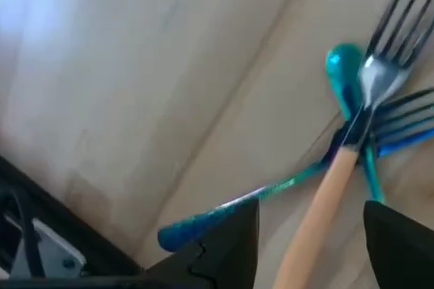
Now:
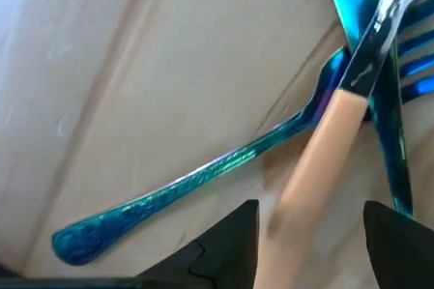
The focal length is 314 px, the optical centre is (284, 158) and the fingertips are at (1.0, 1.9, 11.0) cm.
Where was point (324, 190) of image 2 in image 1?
[333, 205]
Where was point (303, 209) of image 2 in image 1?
[319, 220]
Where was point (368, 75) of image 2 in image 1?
[358, 140]
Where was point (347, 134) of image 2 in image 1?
[346, 172]
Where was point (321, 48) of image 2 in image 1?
[332, 125]
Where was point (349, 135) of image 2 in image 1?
[347, 173]
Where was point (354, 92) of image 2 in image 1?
[350, 148]
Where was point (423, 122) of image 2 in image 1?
[392, 168]
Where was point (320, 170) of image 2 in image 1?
[331, 193]
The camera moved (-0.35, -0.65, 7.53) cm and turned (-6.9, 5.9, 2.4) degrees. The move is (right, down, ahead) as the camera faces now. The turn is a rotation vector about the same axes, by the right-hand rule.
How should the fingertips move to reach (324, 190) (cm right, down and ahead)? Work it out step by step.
Match in image 1: (333, 205)
Lens distortion: small
With the camera's turn undone = (333, 205) rotated by (6.9, -5.9, -2.4) degrees = (301, 165)
Disparity in y = 165 - 190 = -25 px
Pixels from centre = 165 - 158 = 7 px
Depth = (focal length · move down - pixels from centre · move ahead) / disparity = (314 · (-0.65) - 7 · 7.53) / (-25) = (-204.1 - 52.71) / (-25) = -256.81 / (-25) = 10.3 cm
Right of the camera = (x - centre x) · depth / focal length = (324 - 284) · 10.3 / 314 = 1.3 cm
Down from the camera = (y - centre y) · depth / focal length = (190 - 158) · 10.3 / 314 = 1.0 cm
Offset = (right, down, depth) - fingertips = (1.3, 1.0, 10.3) - (1.0, 1.9, 11.0) = (0.3, -0.9, -0.7) cm
Would the fingertips close on that exact spot? maybe
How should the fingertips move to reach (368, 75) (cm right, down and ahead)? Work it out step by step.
Match in image 1: (358, 140)
Lens distortion: small
With the camera's turn undone = (358, 140) rotated by (6.9, -5.9, -2.4) degrees = (324, 100)
Disparity in x = 324 - 368 = -44 px
Pixels from centre = 324 - 284 = 40 px
Depth = (focal length · move right - pixels from centre · move ahead) / disparity = (314 · (-0.35) - 40 · 7.53) / (-44) = (-109.9 - 301.2) / (-44) = -411.1 / (-44) = 9.3 cm
Right of the camera = (x - centre x) · depth / focal length = (368 - 284) · 9.3 / 314 = 2.5 cm
Down from the camera = (y - centre y) · depth / focal length = (75 - 158) · 9.3 / 314 = -2.5 cm
Offset = (right, down, depth) - fingertips = (2.5, -2.5, 9.3) - (1.0, 1.9, 11.0) = (1.5, -4.4, -1.7) cm
Would the fingertips close on that exact spot? no
